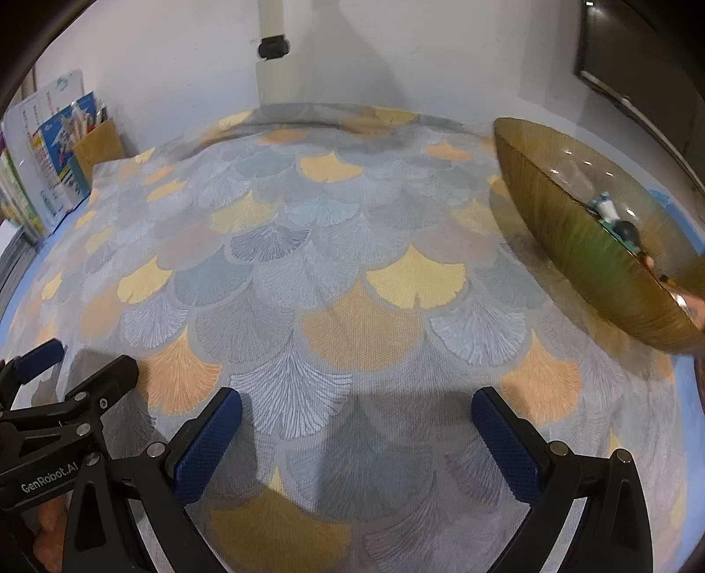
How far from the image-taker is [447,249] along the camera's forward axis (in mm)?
162

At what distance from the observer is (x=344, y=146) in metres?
0.243

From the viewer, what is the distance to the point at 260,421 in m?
0.104

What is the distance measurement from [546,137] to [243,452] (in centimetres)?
33.6

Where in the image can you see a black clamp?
(274,48)

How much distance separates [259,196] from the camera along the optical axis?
7.77 inches

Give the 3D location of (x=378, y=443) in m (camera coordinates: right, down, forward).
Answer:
(0.009, 0.053, 0.099)

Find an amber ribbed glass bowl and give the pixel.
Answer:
(590, 269)

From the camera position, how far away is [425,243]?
6.50 inches

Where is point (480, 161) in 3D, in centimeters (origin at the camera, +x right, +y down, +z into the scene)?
(14.1, -17.0, 25.0)

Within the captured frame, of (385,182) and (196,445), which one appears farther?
(385,182)

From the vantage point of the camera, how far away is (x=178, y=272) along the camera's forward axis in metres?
0.155

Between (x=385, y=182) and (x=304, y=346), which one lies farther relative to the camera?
(x=385, y=182)

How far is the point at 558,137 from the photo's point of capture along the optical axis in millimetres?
173

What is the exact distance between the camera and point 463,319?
5.20 inches

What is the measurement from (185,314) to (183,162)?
10.19 inches

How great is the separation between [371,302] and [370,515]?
0.328 feet

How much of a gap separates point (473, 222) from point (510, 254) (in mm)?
38

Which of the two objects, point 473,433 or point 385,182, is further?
point 385,182
